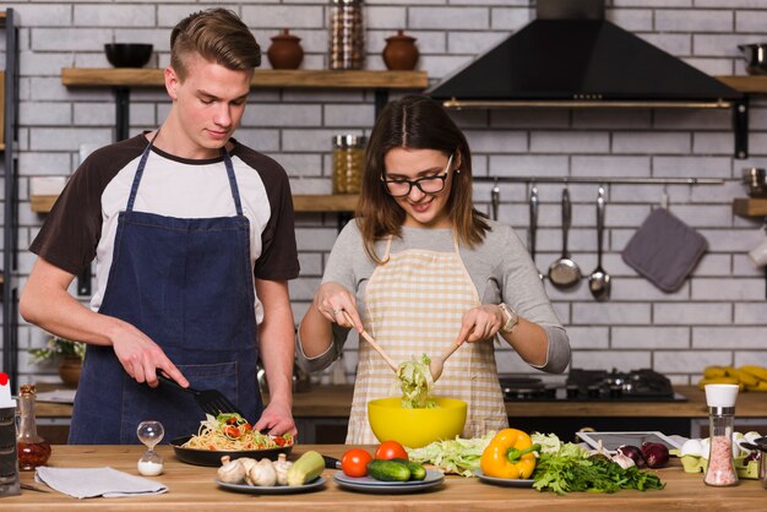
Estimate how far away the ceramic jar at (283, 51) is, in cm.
494.5
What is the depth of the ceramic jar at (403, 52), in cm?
498.0
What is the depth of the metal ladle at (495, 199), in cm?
516.0
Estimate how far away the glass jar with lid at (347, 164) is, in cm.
491.4
